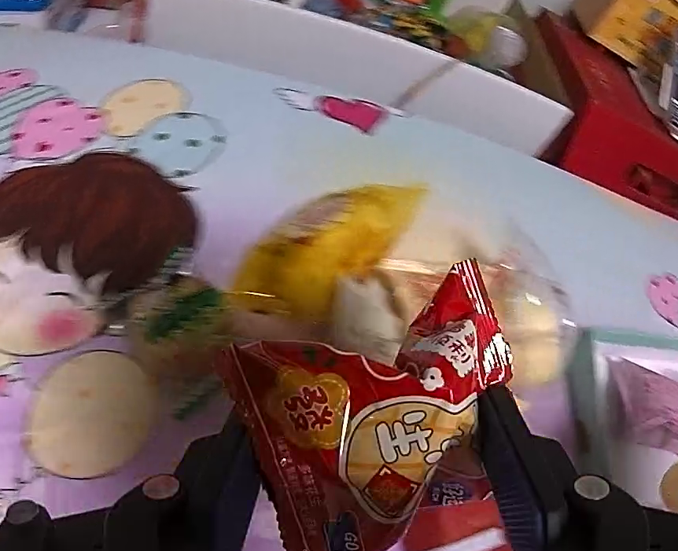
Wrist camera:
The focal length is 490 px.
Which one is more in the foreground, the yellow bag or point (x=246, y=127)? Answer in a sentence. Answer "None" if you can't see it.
Looking at the yellow bag and point (x=246, y=127), the camera sits closer to the yellow bag.
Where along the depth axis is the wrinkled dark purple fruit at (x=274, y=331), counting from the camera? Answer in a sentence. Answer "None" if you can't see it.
None
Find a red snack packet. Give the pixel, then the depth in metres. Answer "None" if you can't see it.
(x=366, y=433), 0.103 meters
